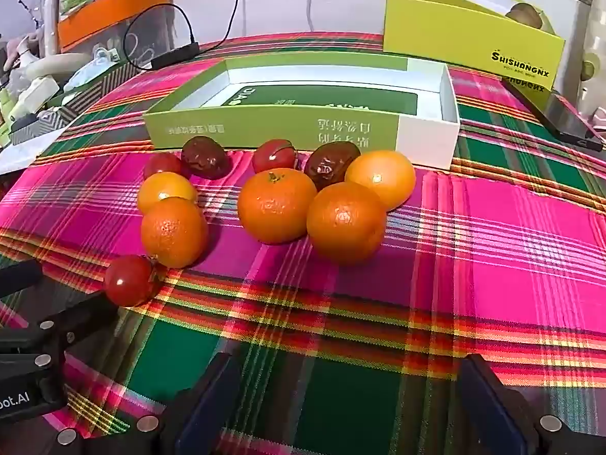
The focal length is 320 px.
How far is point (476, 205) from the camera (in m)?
0.177
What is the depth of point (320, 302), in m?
0.139
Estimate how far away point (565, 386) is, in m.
0.111
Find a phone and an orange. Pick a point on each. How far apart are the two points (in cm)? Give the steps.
Phone: pixel (545, 104), depth ~ 27.9 cm
Orange: pixel (345, 217), depth ~ 12.7 cm
Offset across the image ~ 29.8 cm
Depth offset = 27.9 - 12.7 = 15.2 cm
Total distance = sqrt(offset across the image**2 + depth offset**2) = sqrt(29.8**2 + 15.2**2) = 33.5 cm
